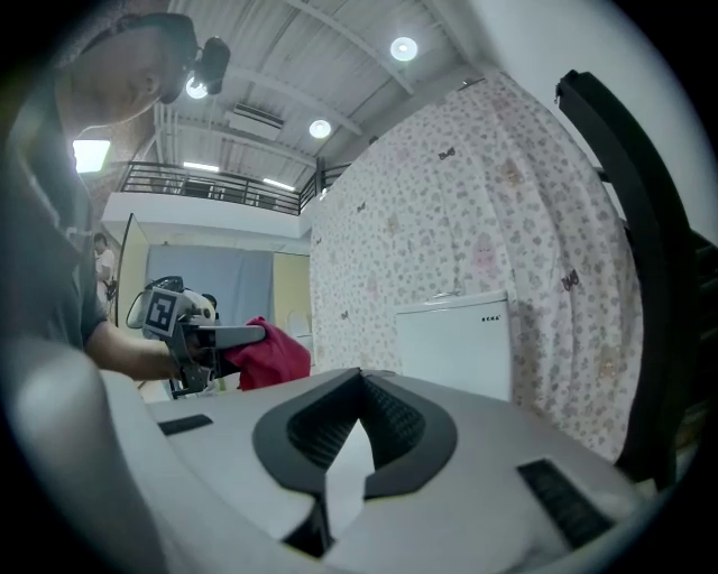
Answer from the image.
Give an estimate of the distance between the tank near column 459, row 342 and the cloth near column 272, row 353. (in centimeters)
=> Around 45.9 centimeters, point to point.
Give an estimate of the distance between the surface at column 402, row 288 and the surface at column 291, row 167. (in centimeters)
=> Around 529.3 centimeters, point to point.
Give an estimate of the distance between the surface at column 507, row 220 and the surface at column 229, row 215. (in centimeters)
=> Around 398.2 centimeters, point to point.
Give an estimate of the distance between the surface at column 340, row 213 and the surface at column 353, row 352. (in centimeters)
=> Around 102.5 centimeters, point to point.
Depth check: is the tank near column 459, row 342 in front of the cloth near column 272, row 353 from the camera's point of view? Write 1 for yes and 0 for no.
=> 0
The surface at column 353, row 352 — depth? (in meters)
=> 1.098 meters.
